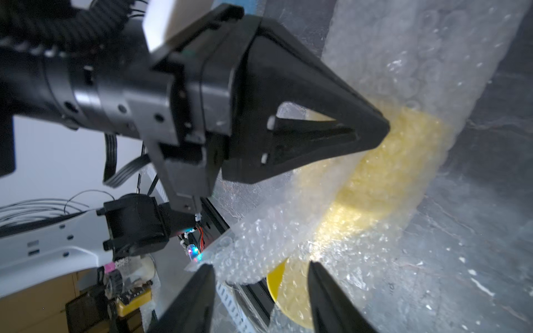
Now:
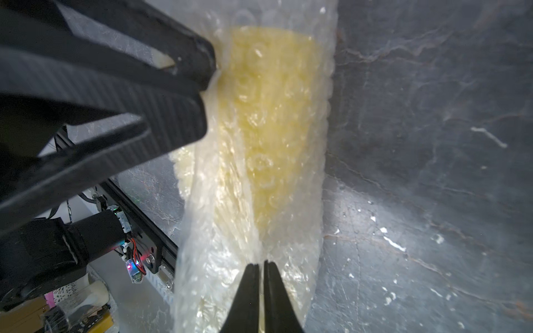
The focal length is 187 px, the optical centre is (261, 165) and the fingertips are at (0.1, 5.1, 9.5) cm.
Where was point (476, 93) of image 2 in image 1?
out of view
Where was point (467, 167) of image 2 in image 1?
out of view
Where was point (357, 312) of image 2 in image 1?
out of view
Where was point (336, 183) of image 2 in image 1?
[427, 221]
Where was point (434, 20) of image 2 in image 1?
out of view
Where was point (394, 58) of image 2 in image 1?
[506, 131]
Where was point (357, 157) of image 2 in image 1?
[453, 203]
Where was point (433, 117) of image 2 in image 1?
out of view
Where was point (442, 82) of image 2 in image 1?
out of view
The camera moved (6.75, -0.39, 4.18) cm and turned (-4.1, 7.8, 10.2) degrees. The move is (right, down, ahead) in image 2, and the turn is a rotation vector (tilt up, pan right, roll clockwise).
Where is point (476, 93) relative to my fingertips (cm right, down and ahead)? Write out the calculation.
In image 1: out of view, so can't triangulate
Depth by eye ~ 9.1 cm
Right of the camera ~ 10.5 cm
Down from the camera ~ -3.3 cm
Offset = (right, down, depth) - fingertips = (10.5, -3.3, 9.1) - (0.1, 5.1, 9.5) = (10.4, -8.4, -0.4) cm
Is that point where the fingertips would close? no
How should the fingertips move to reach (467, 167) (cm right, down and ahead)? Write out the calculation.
In image 1: out of view, so can't triangulate
Depth by eye ~ 9.8 cm
Right of the camera = (x - centre x) * depth / focal length = (467 - 261) * 9.8 / 187 = 10.8 cm
Down from the camera = (y - centre y) * depth / focal length = (167 - 165) * 9.8 / 187 = 0.1 cm
Offset = (right, down, depth) - fingertips = (10.8, 0.1, 9.8) - (0.1, 5.1, 9.5) = (10.7, -5.0, 0.3) cm
Is that point where the fingertips would close? no
